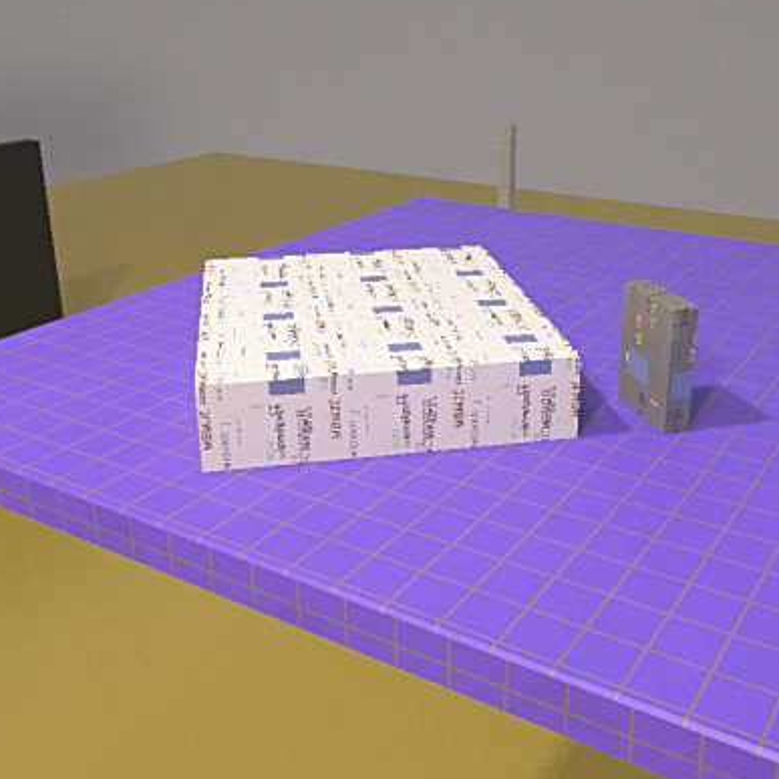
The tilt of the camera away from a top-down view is 67°.
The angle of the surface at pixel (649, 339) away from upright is 0°.
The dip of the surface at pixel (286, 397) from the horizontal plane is 90°.
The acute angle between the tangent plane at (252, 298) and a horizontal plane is 0°.
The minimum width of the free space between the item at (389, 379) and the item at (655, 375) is 4.5 cm.
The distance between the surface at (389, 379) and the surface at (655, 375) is 16.3 cm.
